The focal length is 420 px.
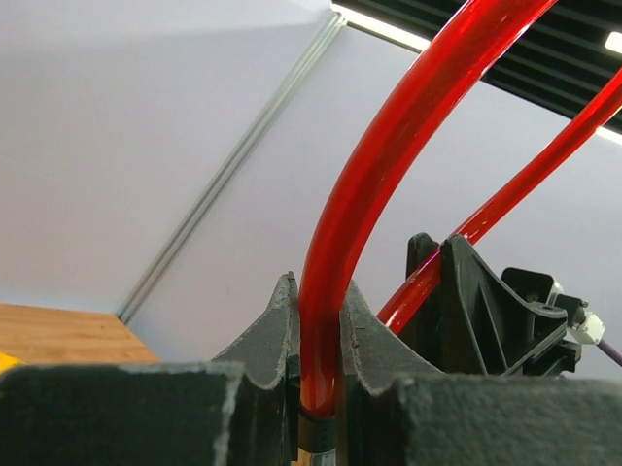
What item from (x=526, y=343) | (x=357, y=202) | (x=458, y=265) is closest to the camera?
(x=357, y=202)

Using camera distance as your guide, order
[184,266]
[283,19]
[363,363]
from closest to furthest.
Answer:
[363,363], [283,19], [184,266]

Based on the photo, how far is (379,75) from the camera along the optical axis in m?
1.02

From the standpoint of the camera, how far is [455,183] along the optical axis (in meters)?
0.89

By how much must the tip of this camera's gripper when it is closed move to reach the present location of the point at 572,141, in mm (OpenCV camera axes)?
(136, -68, 70)

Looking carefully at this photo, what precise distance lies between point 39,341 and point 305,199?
0.58 metres

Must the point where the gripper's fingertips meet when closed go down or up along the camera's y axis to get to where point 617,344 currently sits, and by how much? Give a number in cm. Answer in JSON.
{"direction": "down", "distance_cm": 17.6}

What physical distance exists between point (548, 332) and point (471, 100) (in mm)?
794

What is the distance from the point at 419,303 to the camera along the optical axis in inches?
8.05

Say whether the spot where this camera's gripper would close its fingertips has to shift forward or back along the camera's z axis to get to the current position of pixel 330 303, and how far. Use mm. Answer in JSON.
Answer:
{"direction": "back", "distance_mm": 40}

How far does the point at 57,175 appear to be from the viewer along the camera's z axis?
2.413 ft

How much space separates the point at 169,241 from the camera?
1043 mm

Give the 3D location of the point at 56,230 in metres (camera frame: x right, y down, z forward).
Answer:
(-0.468, -0.004, 0.786)

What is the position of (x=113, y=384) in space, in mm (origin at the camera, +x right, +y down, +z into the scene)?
(-16, 12, 34)

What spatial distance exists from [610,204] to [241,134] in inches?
32.05

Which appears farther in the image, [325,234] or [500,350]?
[500,350]

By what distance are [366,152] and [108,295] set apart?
1.01 m

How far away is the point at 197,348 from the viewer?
96.9cm

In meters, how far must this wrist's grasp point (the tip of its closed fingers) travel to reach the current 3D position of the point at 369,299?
0.75

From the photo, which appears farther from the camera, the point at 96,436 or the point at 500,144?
the point at 500,144

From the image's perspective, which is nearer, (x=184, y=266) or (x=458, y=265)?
(x=458, y=265)

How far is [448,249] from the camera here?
0.20 metres

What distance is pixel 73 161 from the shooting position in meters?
0.74

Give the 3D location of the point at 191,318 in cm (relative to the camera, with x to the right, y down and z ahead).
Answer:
(-27.8, 20.2, 99.3)

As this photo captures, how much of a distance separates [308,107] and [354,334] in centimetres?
101.8

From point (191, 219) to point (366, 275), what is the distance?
45.8 centimetres

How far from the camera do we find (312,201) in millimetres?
982
